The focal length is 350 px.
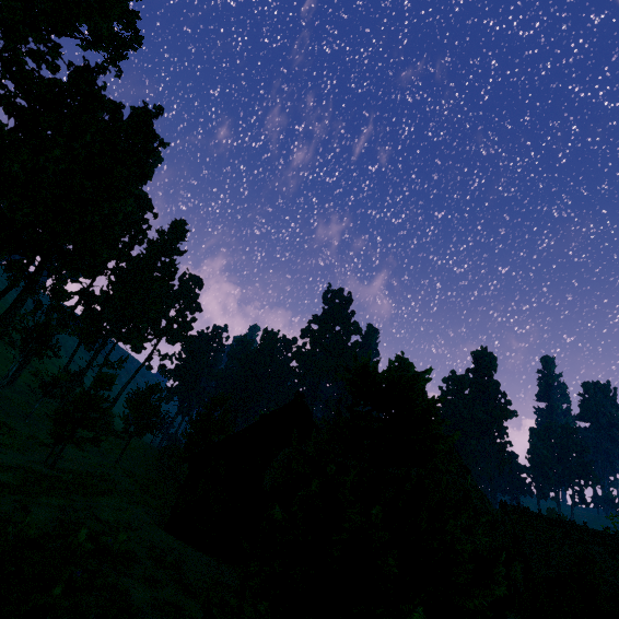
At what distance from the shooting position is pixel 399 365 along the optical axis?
2.52 meters

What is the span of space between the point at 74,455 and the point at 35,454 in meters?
3.65

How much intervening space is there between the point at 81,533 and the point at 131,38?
32.0 meters

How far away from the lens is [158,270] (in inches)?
2183

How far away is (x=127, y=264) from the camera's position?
45.7m

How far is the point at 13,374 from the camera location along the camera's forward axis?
4247cm

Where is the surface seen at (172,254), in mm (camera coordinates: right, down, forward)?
(-22440, -9114, 58208)

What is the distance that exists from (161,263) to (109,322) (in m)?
14.0

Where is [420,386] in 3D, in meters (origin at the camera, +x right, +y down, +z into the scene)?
(0.77, 0.53, 2.40)

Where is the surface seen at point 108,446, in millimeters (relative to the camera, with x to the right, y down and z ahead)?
(-23803, 16346, 42501)

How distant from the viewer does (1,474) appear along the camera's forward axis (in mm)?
12501

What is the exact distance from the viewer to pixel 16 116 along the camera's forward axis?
2271cm

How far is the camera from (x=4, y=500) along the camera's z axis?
965 centimetres

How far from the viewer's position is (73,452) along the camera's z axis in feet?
106

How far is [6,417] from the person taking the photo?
31511mm
